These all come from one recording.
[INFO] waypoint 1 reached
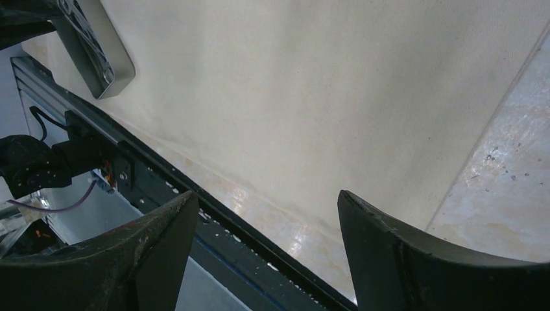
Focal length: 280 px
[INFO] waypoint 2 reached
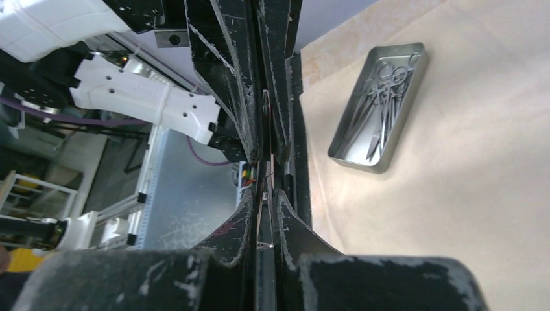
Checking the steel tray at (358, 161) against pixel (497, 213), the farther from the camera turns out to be the steel tray at (358, 161).
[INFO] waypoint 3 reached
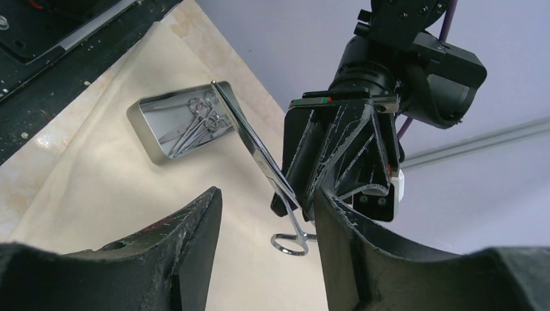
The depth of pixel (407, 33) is 21.2 centimeters.
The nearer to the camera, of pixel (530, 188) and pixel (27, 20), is pixel (27, 20).
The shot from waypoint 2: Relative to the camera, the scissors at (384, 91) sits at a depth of 43.3 centimeters.
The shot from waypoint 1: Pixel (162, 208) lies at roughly 11.4 centimeters from the camera.
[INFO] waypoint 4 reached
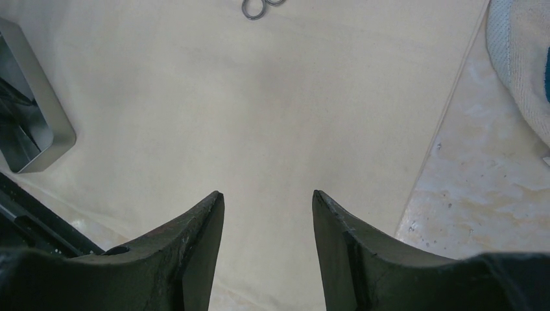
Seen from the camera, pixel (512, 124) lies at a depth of 24.9 centimeters.
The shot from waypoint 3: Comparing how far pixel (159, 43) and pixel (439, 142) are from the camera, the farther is pixel (439, 142).
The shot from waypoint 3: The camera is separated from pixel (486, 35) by 54.4 centimeters.
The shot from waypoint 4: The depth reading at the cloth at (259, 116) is 30.2 centimeters.
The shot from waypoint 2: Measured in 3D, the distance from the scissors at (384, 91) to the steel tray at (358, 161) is 11.9 centimeters.
